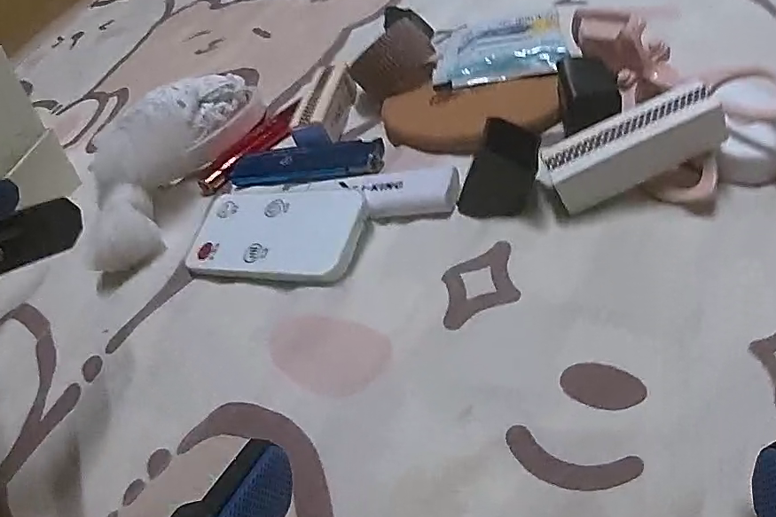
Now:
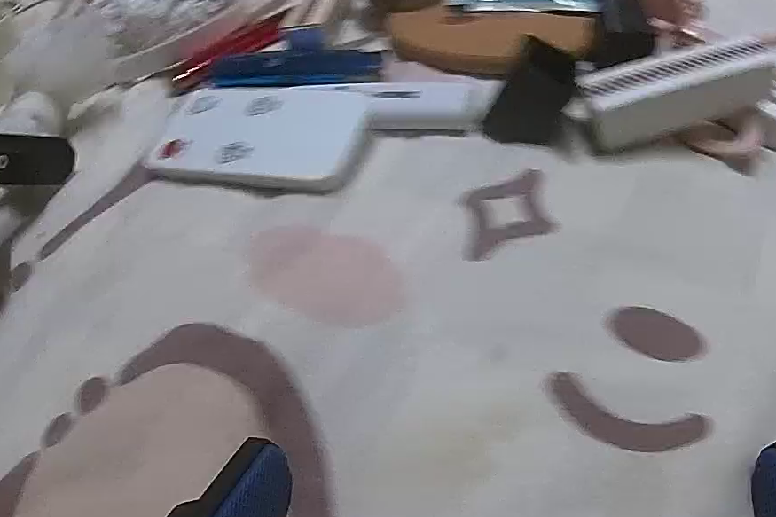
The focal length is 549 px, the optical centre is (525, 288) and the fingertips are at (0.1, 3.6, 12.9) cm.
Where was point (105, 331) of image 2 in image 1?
[166, 411]
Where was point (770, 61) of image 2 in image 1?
[720, 103]
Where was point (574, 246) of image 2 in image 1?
[535, 310]
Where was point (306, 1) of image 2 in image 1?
[309, 94]
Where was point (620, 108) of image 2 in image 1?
[572, 178]
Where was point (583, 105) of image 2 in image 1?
[547, 176]
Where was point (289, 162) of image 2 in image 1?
[299, 259]
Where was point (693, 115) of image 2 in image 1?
[653, 168]
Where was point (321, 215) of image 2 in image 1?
[328, 303]
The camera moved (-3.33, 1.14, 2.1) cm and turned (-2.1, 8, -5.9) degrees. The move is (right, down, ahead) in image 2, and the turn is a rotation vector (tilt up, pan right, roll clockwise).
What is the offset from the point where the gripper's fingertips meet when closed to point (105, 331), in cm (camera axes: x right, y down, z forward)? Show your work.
Same point in image 1: (166, 411)
Lens distortion: large, but it mostly cancels out here
With the camera's turn undone = (166, 411) rotated by (2.1, -8, 5.9) degrees = (36, 357)
Disparity in x = 36 − 105 = -69 px
Pixels from centre = 36 − 525 = -489 px
Depth = (focal length × move right − pixels from centre × move ahead) ÷ disparity = (549 × (-3.33) − (-489) × 2.1) ÷ (-69) = (-1828.17 − (-1026.9)) ÷ (-69) = -801.27 ÷ (-69) = 11.6 cm
Right of the camera ≈ -11.4 cm
Down from the camera ≈ 1.1 cm
Offset = (right, down, depth) − fingertips = (-11.4, 1.1, 11.6) − (0.1, 3.6, 12.9) = (-11.5, -2.5, -1.3) cm
Would closing now pinch that exact spot? no
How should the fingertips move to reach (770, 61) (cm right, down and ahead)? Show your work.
Same point in image 1: (720, 103)
Lens distortion: too large to triangulate
Estimated depth ≈ 15.4 cm
Right of the camera ≈ 7.9 cm
Down from the camera ≈ -7.4 cm
Offset = (right, down, depth) − fingertips = (7.9, -7.4, 15.4) − (0.1, 3.6, 12.9) = (7.8, -11.0, 2.5) cm
Would closing now pinch that exact spot? no
